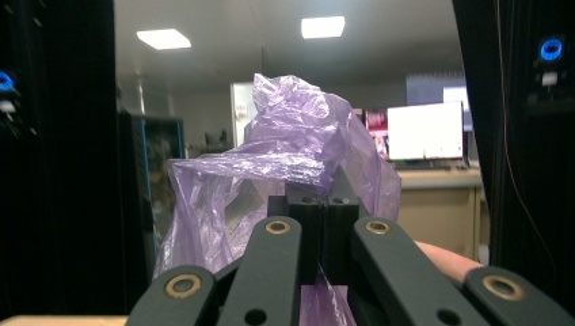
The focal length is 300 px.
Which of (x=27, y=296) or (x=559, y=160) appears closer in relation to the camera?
(x=559, y=160)

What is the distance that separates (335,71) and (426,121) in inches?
120.87

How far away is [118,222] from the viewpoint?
1392mm

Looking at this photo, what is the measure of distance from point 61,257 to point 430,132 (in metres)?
2.18

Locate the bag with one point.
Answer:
[285,163]

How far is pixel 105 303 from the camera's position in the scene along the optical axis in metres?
1.41

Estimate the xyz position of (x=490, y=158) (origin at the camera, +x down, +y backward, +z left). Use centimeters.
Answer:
(-1.9, -124.6, -86.6)

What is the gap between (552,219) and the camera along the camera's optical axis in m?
1.13

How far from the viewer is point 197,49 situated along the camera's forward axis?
4602 millimetres

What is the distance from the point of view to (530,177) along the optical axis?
1.15 metres

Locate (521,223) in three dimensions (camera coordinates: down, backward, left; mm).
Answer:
(244, -1176, -944)

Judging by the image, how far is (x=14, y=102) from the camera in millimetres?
1214

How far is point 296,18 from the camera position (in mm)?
4191

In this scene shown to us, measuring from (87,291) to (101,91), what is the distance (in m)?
0.95

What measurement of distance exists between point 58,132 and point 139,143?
0.33m

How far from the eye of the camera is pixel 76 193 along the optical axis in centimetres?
137.7

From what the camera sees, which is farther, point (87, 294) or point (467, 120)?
point (467, 120)

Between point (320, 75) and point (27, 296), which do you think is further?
point (320, 75)
